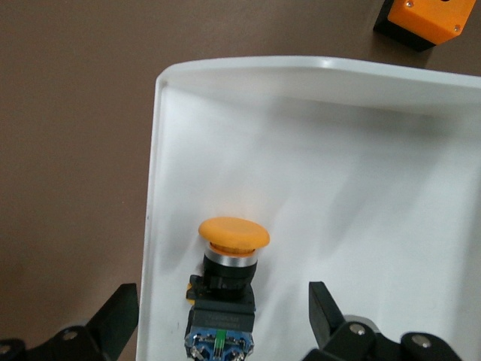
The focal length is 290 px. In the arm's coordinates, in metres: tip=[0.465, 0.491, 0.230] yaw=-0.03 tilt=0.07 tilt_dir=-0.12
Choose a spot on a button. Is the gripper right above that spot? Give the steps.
Button: at (228, 263)
Going straight down, the gripper lands at: (223, 287)
Gap right in the image: about 0.002 m
Gap up in the image: about 0.017 m
Image right, in the arm's axes = (cos(yaw), sin(yaw)) = (cos(-0.03), sin(-0.03)) = (1.000, -0.030)
Image up, in the arm's axes = (-sin(yaw), cos(yaw)) = (0.030, 1.000)
Move = gap right * image right + gap up * image up = 0.002 * (1.000, -0.030) + 0.017 * (0.030, 1.000) = (0.003, 0.017) m
Goal = tip + move = (0.465, 0.491) + (0.003, 0.017) = (0.468, 0.508) m
Distance to move = sqrt(0.003^2 + 0.017^2) = 0.017 m
Lined up (within 0.02 m)? 0.017 < 0.02, so yes
